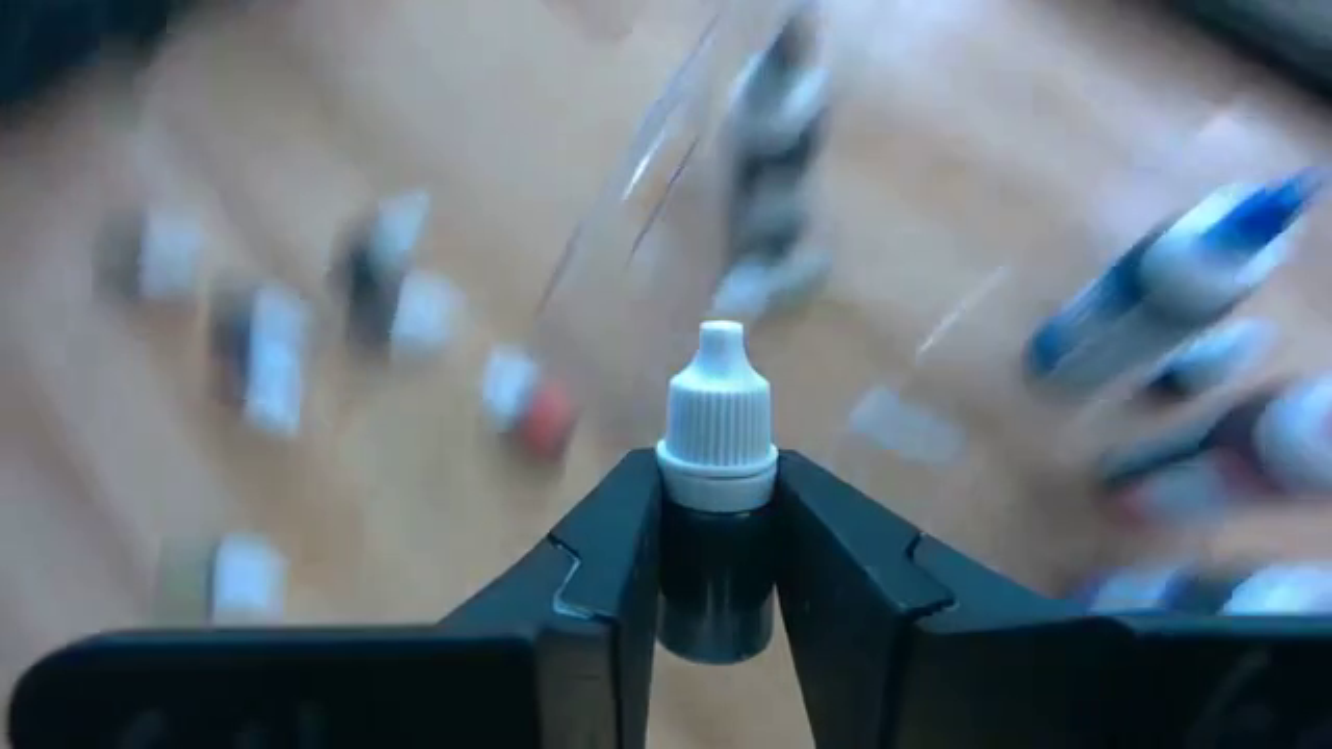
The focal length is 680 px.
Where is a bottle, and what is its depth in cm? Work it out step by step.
Location: (1191, 271)
Edges: (1148, 235), (1206, 326)
Apparent span = √((1206 - 1148)² + (326 - 235)²) = 108 px
True span ≈ 3.4 cm
Depth = focal length × true span / apparent span = 680 × 3.4 / 108 = 21.4 cm
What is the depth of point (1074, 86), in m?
0.331
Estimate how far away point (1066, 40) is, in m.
0.341
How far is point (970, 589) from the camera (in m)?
0.063
